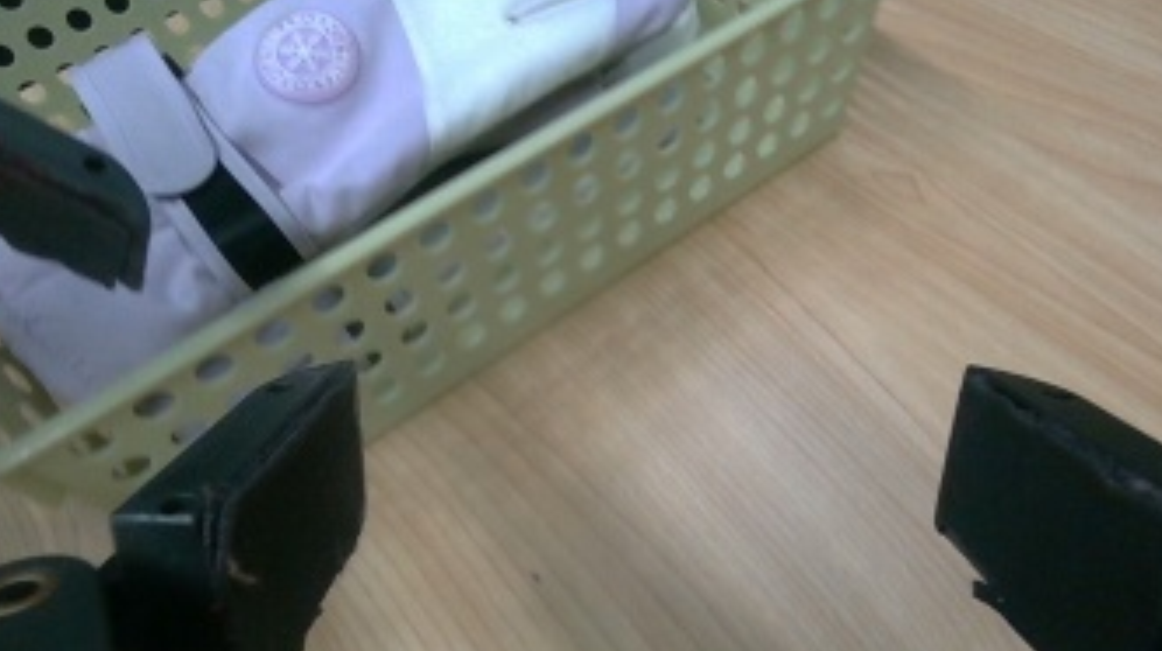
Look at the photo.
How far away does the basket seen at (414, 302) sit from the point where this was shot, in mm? Depth: 200 millimeters.
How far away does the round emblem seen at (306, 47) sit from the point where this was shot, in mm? Depth: 222 millimeters.
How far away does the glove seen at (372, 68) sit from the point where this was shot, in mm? Depth: 224 millimeters.
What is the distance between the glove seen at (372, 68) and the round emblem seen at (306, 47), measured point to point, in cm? About 2.0 centimeters apart.
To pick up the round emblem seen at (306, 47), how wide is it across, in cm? Just about 2.9 centimeters.
